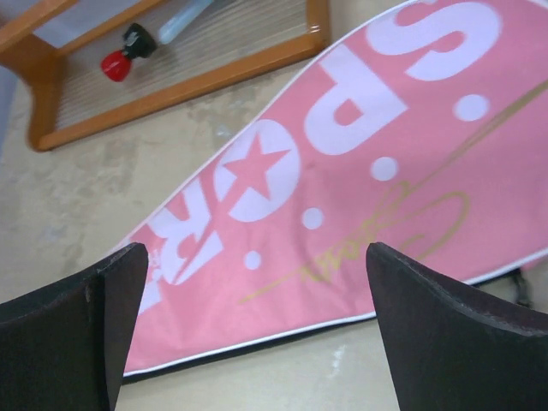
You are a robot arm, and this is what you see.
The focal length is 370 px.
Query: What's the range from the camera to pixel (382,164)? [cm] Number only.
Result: 28.7
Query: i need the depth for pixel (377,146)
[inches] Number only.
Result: 11.5
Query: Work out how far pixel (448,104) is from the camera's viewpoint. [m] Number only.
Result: 0.272
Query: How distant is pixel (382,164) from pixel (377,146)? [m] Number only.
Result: 0.016
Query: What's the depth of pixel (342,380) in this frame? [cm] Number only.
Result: 29.4
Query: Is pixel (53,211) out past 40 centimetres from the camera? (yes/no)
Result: yes
